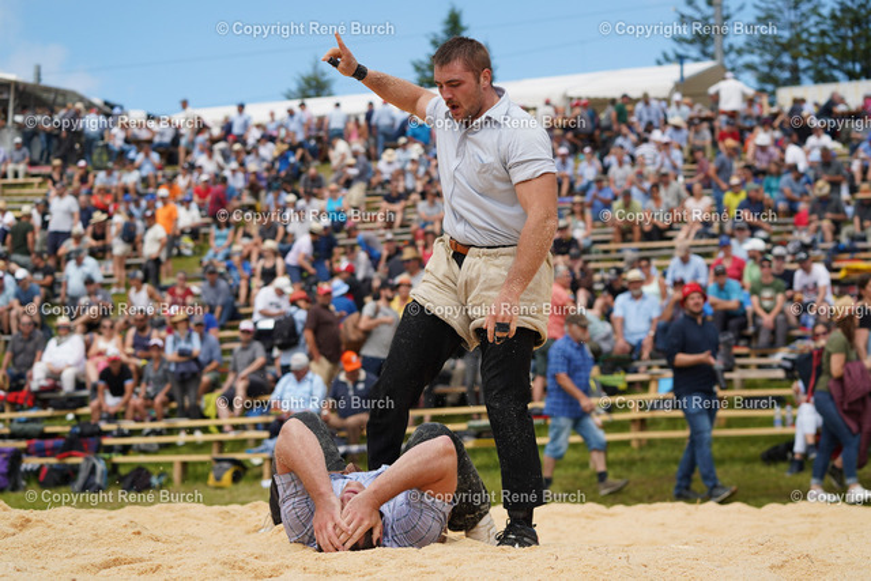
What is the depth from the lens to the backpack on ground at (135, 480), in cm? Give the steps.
Edge pixels: (119, 479), (151, 479)
Real size across the line of sight ~ 35.0 cm
Apparent size = 151 - 119 = 32 px
Focal length ~ 1030 px
Distance from the camera = focal length * real size / apparent size = 1030 * 35.0 / 32 = 1126.6 cm
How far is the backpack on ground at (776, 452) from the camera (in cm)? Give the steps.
Edge pixels: (760, 459), (793, 448)
Real size across the line of sight ~ 36.3 cm
Apparent size = sqrt((793 - 760)**2 + (459 - 448)**2) = 35 px
Distance from the camera = focal length * real size / apparent size = 1030 * 36.3 / 35 = 1068.3 cm
